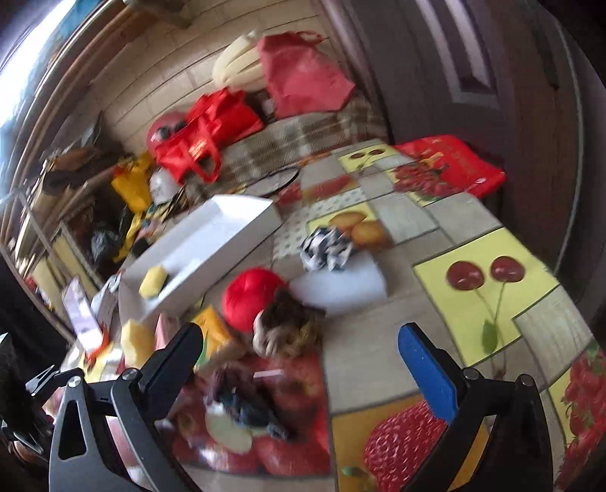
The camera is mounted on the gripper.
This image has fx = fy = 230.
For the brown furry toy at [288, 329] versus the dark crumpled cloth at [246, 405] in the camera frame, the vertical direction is up.
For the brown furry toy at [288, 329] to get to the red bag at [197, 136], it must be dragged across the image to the left.
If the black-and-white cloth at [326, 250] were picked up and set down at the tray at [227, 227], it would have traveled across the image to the left.
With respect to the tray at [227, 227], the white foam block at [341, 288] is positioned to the right in the frame.
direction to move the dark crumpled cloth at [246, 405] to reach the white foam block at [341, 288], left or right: right
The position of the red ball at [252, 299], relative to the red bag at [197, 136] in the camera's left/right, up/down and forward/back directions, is 308mm to the right, 439mm down and 468mm back.
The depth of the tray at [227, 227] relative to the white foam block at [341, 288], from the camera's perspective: farther.
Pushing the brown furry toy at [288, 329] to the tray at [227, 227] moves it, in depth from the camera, farther
